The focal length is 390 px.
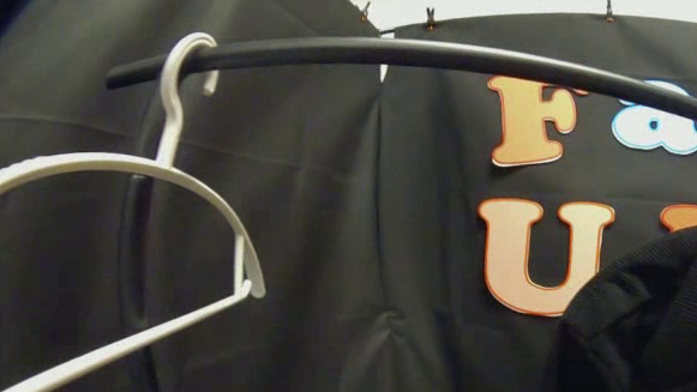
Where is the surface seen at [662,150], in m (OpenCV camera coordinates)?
(0.757, -0.173, 0.722)

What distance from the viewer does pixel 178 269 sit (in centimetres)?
59.4

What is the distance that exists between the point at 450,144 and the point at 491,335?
0.638 m

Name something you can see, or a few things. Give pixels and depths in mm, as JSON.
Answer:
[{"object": "black rail", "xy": [452, 55], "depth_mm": 217}]

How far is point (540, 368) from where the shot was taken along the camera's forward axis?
816 mm

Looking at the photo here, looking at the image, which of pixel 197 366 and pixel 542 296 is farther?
pixel 542 296

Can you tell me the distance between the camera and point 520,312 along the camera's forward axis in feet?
2.891

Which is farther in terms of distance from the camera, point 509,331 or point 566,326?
point 509,331

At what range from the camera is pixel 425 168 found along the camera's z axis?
3.743 feet

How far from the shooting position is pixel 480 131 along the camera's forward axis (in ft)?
3.424

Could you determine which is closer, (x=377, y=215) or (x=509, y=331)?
(x=509, y=331)

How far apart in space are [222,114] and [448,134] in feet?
2.216

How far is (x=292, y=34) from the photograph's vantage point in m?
0.883

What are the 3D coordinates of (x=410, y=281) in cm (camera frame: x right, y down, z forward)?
(17.5, 27.8, 107.1)

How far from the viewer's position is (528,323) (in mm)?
866

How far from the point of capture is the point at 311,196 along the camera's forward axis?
924 mm

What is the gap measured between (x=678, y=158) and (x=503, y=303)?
0.651 meters

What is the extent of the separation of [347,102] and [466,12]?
0.596 m
